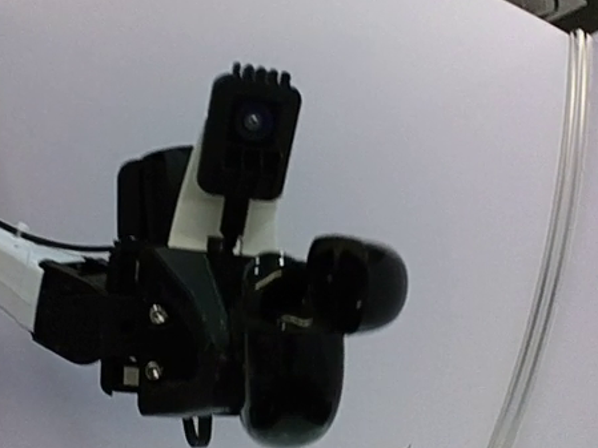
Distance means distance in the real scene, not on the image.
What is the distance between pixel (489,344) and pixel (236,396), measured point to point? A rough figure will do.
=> It comes to 66 cm.
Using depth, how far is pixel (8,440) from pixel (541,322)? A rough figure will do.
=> Estimated: 86 cm.
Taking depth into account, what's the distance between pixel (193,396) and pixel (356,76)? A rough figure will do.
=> I'd say 56 cm.
